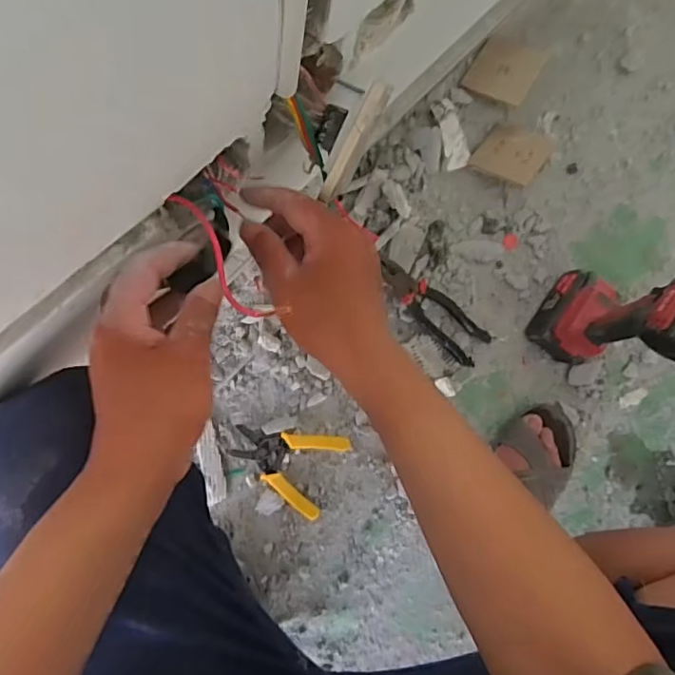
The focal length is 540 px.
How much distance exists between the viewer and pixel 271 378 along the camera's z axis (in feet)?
2.30

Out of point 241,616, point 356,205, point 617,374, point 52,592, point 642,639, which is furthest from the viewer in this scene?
point 617,374

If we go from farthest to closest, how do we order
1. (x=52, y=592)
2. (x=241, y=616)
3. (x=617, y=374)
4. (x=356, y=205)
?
1. (x=617, y=374)
2. (x=356, y=205)
3. (x=241, y=616)
4. (x=52, y=592)

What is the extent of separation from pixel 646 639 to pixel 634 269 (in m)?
0.61

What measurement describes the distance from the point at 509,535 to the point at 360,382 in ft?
0.39

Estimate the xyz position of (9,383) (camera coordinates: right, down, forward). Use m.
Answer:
(-0.217, 0.031, 0.356)

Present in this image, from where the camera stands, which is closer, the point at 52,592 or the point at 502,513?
the point at 52,592

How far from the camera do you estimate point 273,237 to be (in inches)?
13.86

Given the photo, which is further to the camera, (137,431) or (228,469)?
(228,469)

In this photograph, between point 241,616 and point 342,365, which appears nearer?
point 342,365

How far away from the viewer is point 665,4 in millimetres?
797

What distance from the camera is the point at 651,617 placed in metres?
0.33

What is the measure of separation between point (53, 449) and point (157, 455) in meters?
0.08

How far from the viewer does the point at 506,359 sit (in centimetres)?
73.8

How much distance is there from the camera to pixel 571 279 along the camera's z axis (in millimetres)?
720

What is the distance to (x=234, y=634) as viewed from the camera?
367 mm

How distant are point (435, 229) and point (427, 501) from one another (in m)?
0.47

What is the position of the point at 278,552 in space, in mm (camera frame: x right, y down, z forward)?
(-77, 280, 698)

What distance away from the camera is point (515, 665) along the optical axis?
0.29 meters

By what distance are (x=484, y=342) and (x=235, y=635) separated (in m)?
0.50

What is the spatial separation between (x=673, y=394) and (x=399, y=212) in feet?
1.56

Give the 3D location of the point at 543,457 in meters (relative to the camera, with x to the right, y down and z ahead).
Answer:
(0.265, 0.155, 0.691)

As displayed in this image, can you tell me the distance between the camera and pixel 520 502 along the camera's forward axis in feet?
0.98
